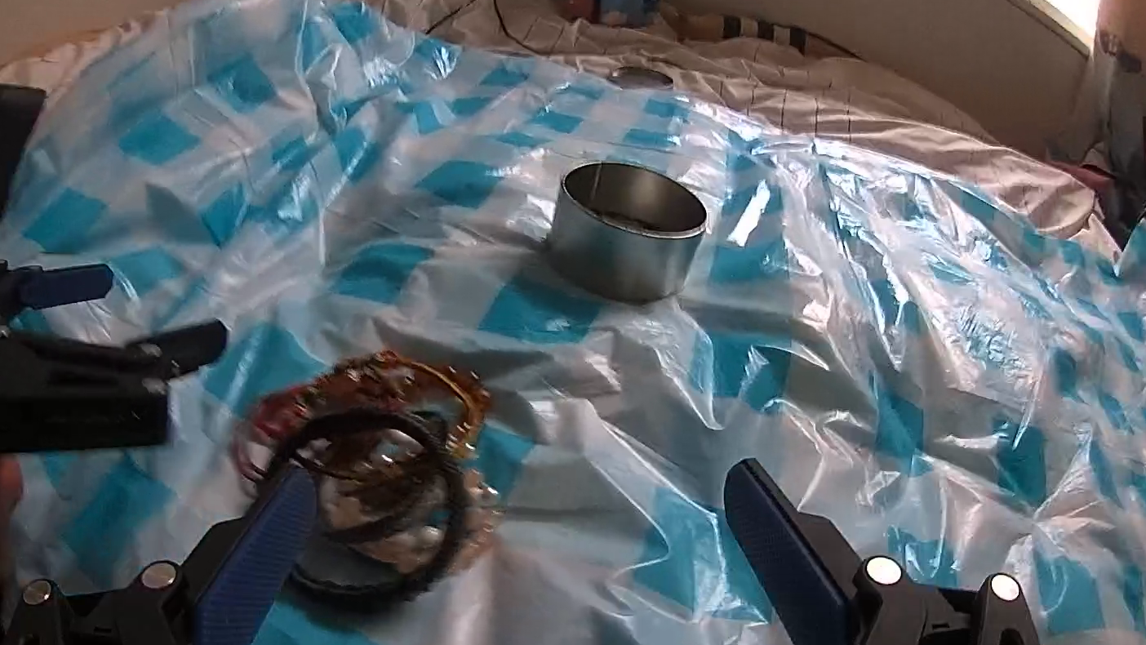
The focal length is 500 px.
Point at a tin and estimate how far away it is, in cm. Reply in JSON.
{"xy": [631, 240], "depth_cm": 27.4}
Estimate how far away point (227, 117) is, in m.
0.36
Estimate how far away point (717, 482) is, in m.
0.19
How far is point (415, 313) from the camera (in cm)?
27.1
